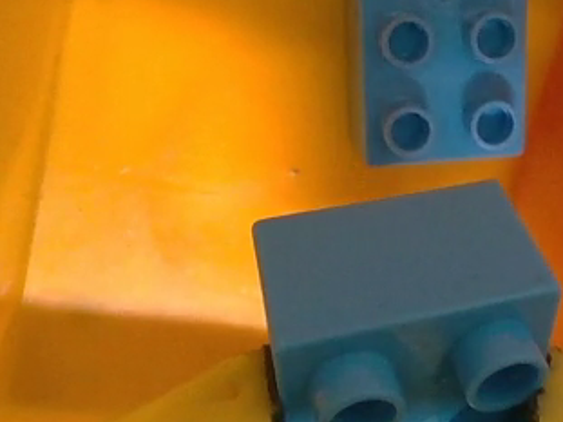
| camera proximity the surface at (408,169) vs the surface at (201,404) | The surface at (201,404). |
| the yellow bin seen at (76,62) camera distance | 14 cm. |
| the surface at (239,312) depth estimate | 16 cm. |
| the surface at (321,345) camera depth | 7 cm. |
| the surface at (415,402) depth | 8 cm. |
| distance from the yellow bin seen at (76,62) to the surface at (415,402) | 10 cm. |
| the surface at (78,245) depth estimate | 15 cm. |
